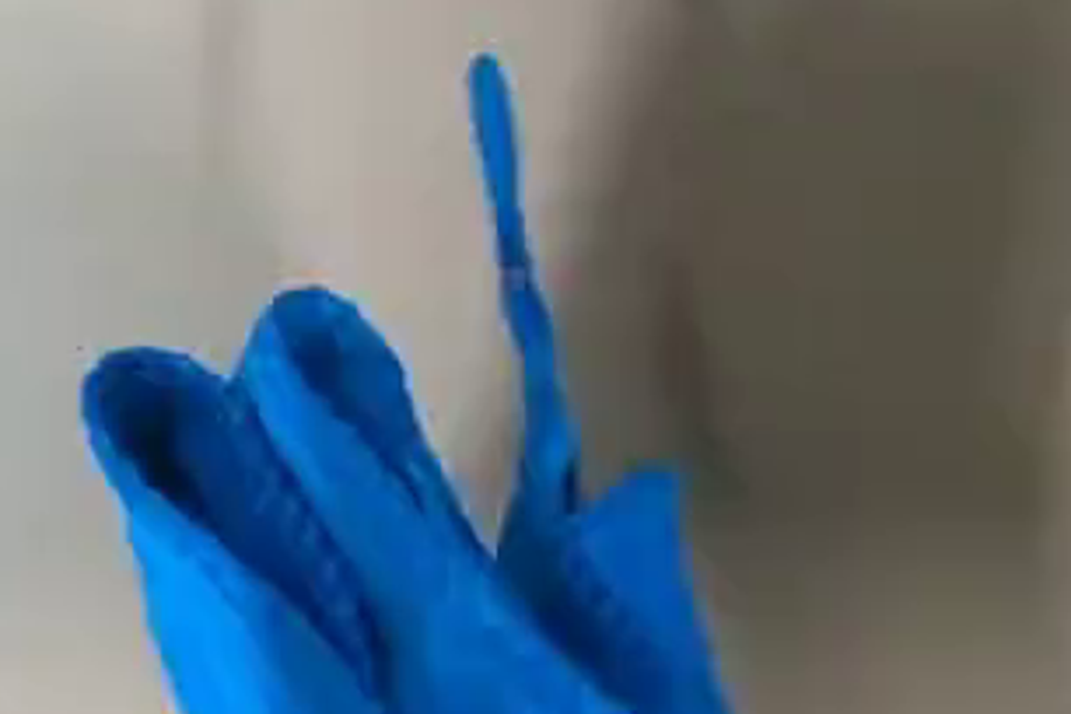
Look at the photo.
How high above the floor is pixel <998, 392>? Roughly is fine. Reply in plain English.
Relative to the floor, the height of pixel <998, 392> is 0 mm.
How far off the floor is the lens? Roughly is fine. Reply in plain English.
The camera is 276 mm above the floor.
